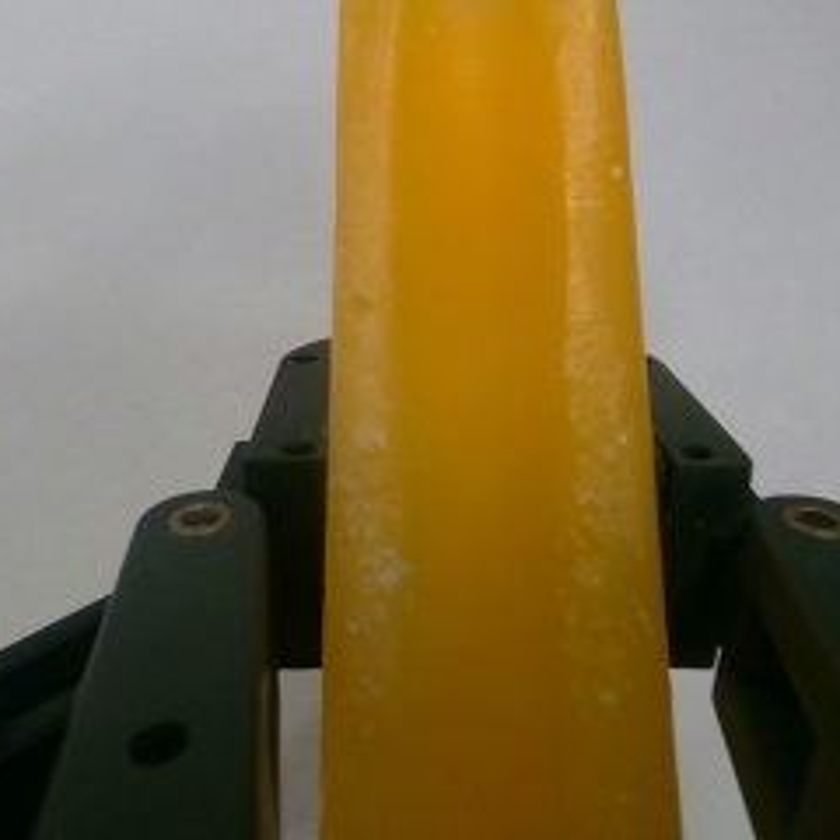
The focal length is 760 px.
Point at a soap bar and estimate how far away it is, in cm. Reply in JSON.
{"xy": [495, 652], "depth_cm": 6.9}
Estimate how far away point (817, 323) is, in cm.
20.4
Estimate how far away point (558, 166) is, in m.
0.082
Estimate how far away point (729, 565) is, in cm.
8.3
